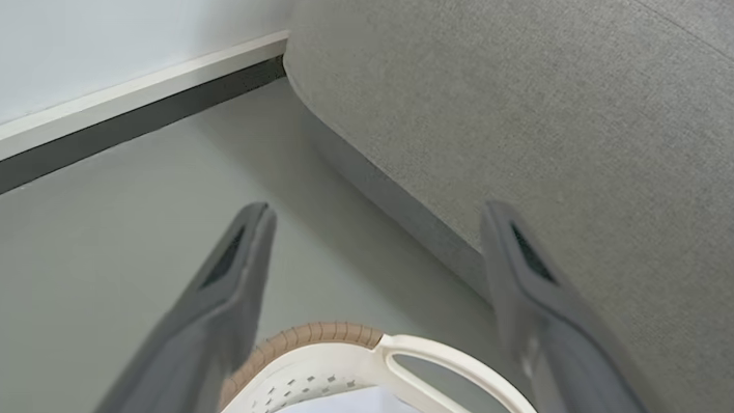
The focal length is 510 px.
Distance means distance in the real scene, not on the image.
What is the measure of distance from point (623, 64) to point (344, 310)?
0.307 m

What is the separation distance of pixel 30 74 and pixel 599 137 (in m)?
0.429

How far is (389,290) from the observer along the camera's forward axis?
1.651ft

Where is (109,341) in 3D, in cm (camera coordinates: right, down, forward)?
(-20.0, 10.5, 39.1)

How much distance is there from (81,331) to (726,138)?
461 millimetres

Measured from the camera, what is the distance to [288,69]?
47.7 cm

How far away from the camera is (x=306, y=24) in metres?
0.433

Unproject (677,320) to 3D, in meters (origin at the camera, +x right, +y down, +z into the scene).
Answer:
(0.209, 0.077, 0.340)

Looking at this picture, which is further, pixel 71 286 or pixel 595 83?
pixel 71 286

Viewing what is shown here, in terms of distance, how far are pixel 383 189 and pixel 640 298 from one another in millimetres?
230

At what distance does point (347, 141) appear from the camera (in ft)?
1.513

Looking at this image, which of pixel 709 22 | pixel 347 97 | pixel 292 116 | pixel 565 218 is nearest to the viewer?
pixel 709 22

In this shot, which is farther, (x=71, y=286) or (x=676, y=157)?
(x=71, y=286)

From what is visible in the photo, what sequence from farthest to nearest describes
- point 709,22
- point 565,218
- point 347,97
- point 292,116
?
point 292,116
point 347,97
point 565,218
point 709,22

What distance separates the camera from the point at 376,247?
52.9 cm

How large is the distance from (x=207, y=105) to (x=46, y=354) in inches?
12.26

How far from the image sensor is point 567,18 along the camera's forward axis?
311mm

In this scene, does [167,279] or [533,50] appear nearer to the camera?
[533,50]

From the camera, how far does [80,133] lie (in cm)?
46.2

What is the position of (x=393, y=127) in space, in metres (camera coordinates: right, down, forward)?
(0.022, -0.066, 0.418)

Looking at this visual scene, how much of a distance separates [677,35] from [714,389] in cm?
24.3

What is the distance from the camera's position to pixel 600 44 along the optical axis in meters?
0.306

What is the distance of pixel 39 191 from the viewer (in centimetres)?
45.0
